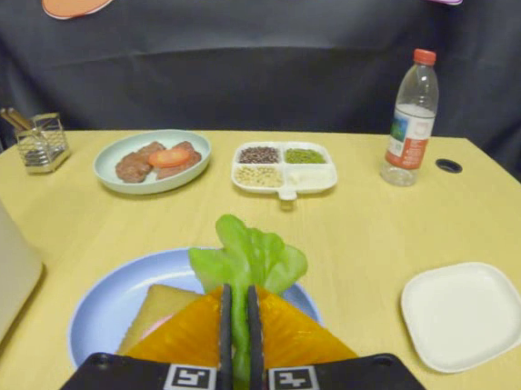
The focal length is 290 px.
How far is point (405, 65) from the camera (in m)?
0.657
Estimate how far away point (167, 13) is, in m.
0.633
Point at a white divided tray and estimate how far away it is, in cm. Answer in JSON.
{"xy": [295, 179], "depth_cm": 43.4}
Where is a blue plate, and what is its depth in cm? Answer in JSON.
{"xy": [105, 313], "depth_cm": 19.5}
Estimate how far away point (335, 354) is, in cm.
7.5
